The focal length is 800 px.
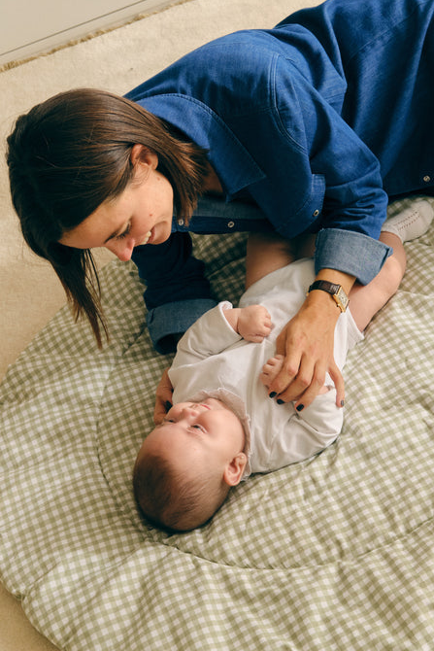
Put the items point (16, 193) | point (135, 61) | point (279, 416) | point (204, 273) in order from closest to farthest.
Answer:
point (16, 193), point (279, 416), point (204, 273), point (135, 61)

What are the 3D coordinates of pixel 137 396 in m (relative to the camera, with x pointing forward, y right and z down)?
(1.55, -0.15, 0.14)

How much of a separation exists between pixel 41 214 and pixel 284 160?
1.42 feet

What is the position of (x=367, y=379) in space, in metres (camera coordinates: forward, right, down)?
(1.44, 0.27, 0.10)

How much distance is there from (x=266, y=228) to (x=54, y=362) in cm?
52

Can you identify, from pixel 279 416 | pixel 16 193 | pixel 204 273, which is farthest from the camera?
pixel 204 273

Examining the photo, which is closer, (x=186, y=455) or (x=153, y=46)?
(x=186, y=455)

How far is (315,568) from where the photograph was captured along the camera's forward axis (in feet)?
4.16

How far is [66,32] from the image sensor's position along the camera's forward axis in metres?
2.56

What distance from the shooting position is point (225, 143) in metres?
1.33

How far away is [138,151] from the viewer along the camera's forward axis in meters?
1.17

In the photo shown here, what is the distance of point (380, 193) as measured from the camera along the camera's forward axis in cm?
147

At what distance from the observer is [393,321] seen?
149 cm

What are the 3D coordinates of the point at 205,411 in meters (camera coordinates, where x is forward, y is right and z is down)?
(1.37, -0.02, 0.15)

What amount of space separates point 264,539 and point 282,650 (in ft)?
0.57

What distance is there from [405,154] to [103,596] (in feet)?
3.31

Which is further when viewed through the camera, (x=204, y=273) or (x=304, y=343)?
(x=204, y=273)

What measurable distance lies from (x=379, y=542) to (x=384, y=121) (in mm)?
784

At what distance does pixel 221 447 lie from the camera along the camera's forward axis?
133 centimetres

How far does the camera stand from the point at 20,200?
3.76 feet

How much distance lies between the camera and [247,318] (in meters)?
1.42

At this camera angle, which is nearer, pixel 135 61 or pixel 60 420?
pixel 60 420

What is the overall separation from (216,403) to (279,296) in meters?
0.23
